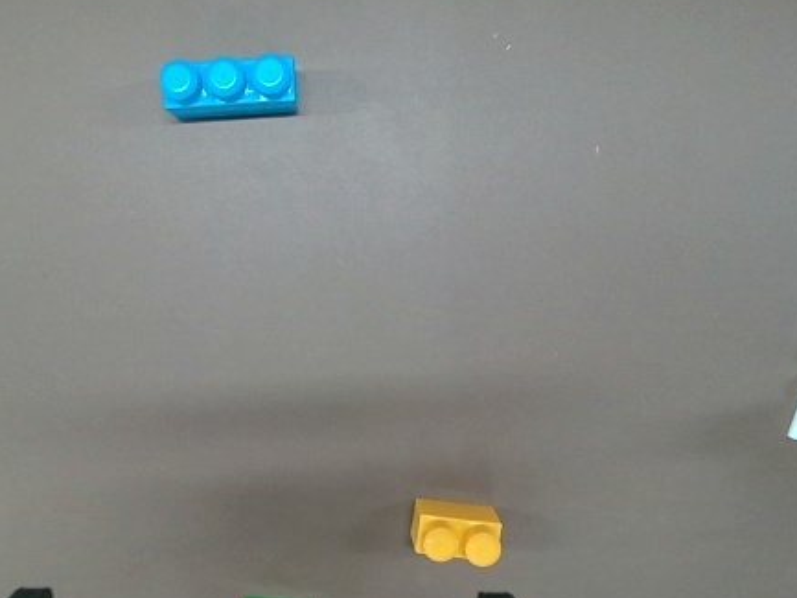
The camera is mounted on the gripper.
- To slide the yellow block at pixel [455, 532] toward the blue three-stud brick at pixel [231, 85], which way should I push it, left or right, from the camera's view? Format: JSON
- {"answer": "left"}
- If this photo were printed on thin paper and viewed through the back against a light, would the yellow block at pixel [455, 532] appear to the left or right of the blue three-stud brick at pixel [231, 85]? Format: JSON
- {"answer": "left"}
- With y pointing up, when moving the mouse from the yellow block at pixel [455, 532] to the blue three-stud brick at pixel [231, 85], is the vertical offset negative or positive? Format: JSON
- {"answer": "positive"}
